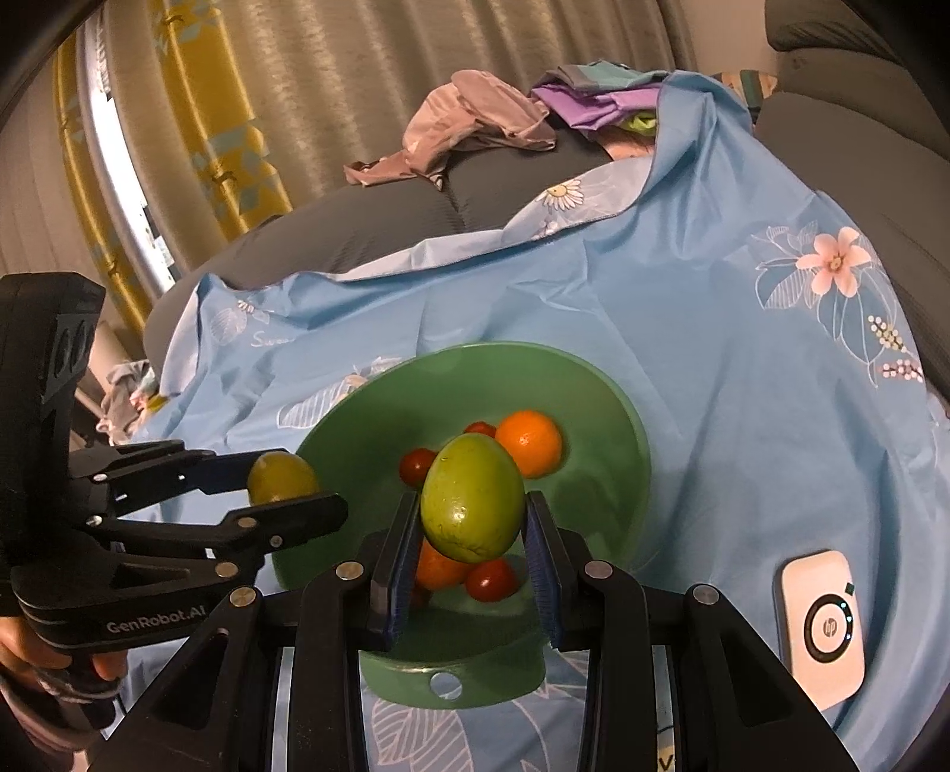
Is the green fruit @ <473, 492>'s width under 2 centimetres? Reply YES or NO.
=> NO.
Tell me the distance between the green bowl @ <476, 631> and the green fruit @ <473, 492>. Answer in cm. Tell me briefly.
=> Just about 12.5 centimetres.
Find the depth of the green fruit @ <473, 492>. Answer in cm. Answer in a sentence.
=> I'd say 10.1 centimetres.
How far is the green bowl from me, looking through this camera? Answer in cm. Answer in a sentence.
=> The green bowl sits about 17.5 centimetres away.
